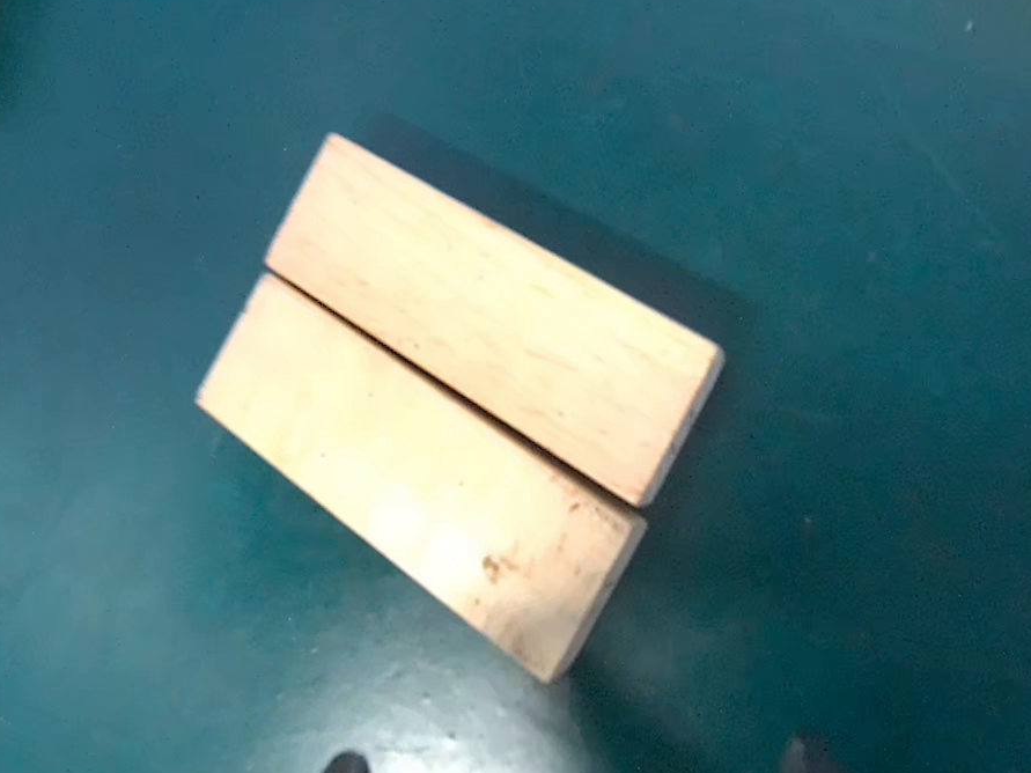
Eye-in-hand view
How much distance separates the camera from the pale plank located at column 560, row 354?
It's roughly 11.8 cm from the lens.
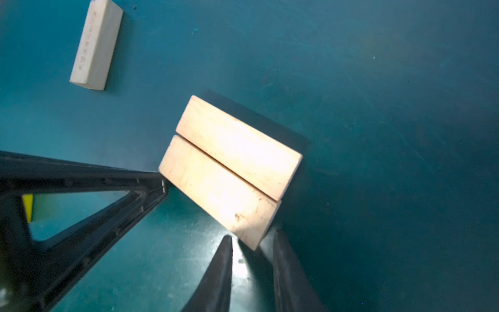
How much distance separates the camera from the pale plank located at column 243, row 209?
It's roughly 8.9 cm from the lens.
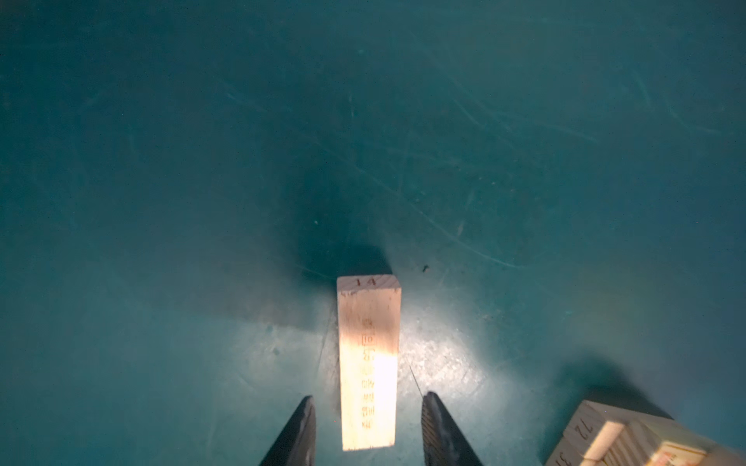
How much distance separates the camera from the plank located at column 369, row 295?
It's roughly 10.1 cm from the lens.
